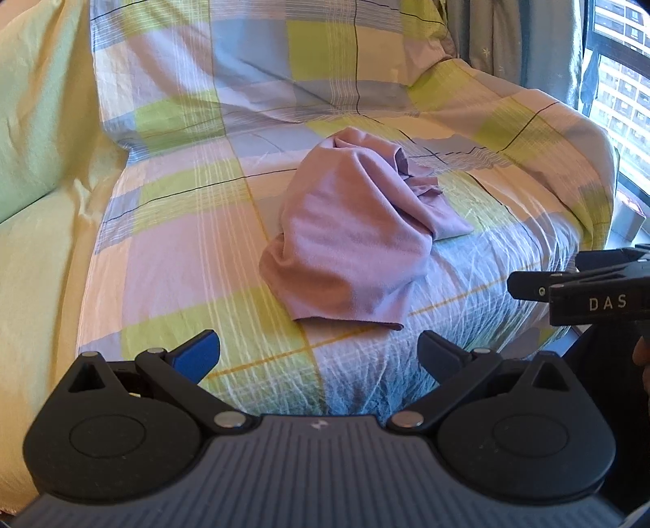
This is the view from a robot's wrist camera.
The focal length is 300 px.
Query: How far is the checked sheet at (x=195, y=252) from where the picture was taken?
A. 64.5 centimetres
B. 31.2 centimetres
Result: B
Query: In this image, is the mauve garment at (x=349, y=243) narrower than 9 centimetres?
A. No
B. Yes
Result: A
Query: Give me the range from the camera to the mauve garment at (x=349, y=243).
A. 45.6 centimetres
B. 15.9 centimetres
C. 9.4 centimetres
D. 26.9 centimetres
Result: D
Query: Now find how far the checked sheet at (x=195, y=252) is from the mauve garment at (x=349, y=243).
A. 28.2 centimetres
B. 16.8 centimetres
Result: B
